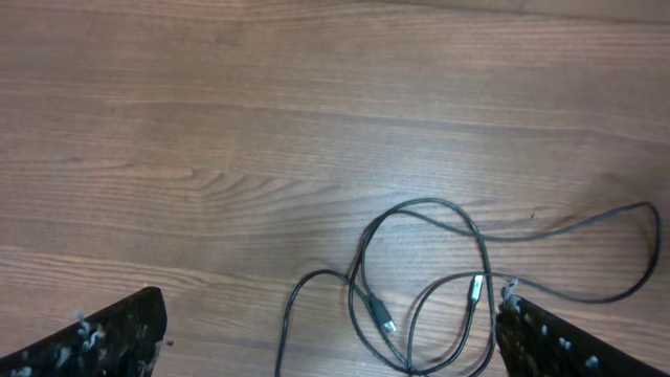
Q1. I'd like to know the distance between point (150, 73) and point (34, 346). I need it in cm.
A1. 47.4 centimetres

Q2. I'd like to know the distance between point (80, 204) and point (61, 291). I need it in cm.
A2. 10.7 centimetres

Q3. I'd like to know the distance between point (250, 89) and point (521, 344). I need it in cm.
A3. 42.9 centimetres

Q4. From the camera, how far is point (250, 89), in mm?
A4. 445 millimetres

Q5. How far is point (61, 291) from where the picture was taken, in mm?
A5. 409 millimetres

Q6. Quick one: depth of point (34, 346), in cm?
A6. 6.2 centimetres

